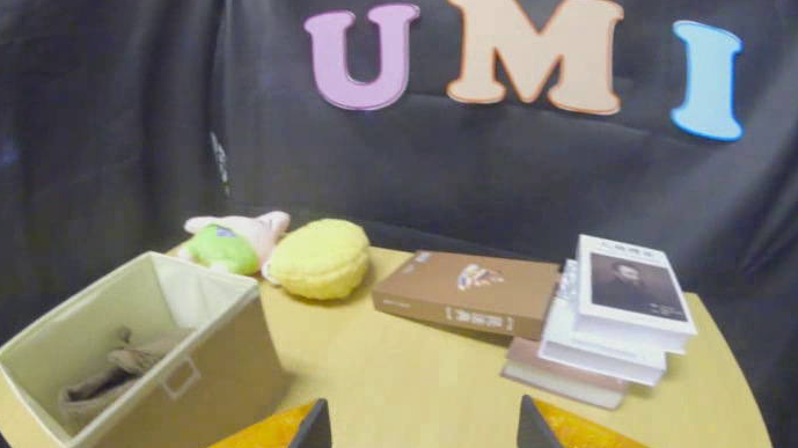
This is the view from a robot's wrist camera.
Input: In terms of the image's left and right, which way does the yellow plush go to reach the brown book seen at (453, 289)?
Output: right
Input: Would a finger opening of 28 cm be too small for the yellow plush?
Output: no
